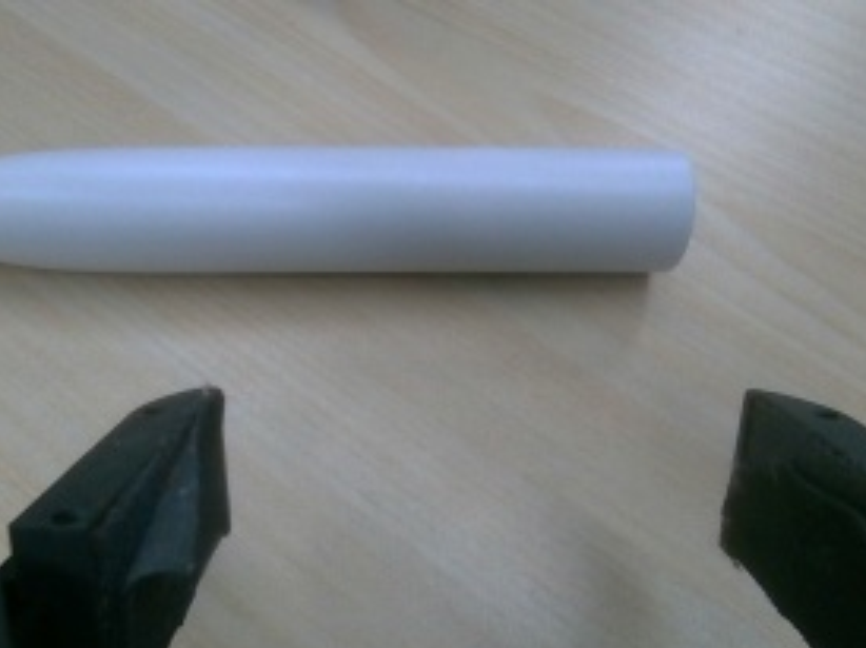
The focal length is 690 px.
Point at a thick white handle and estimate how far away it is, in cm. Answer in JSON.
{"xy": [216, 210], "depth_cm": 13.3}
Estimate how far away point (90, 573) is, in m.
0.063
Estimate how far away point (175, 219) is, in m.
0.133
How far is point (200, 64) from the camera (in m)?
0.180
